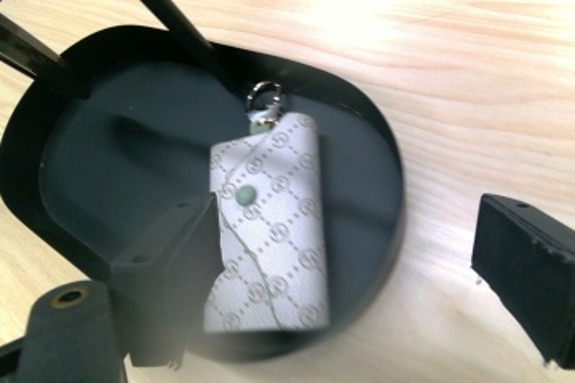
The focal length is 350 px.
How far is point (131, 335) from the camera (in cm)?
6.7
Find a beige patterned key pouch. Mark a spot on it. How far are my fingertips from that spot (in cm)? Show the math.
Where the fingertips would meet: at (343, 211), depth ≈ 11.2 cm
Beige patterned key pouch: at (267, 297), depth ≈ 15.6 cm
Ahead = object depth − fingertip depth = 15.6 − 11.2 = 4.4 cm
Right of the fingertips ≈ -3.0 cm
Down from the fingertips ≈ 4.1 cm
Straight-line distance = √(ahead² + right² + down²) = √(4.4² + (-3.0)² + 4.1²) = 6.7 cm
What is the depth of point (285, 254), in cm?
16.0
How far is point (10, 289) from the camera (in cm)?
23.2
